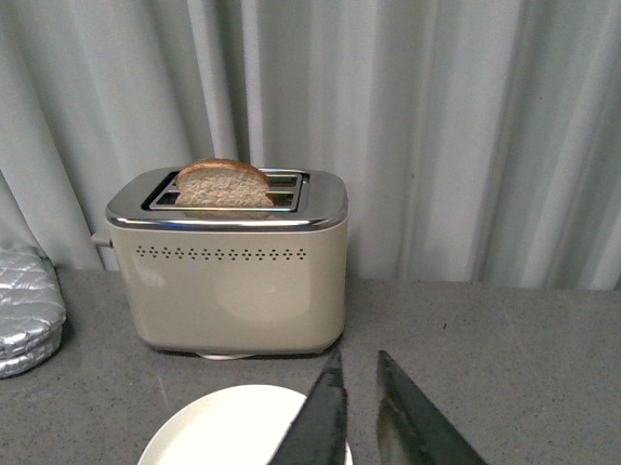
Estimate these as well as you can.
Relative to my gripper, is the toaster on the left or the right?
Should be left.

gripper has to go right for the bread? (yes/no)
No.

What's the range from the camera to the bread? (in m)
Depth: 0.428 meters.

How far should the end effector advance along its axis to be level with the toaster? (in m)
Roughly 0.299 meters ahead of the tips.

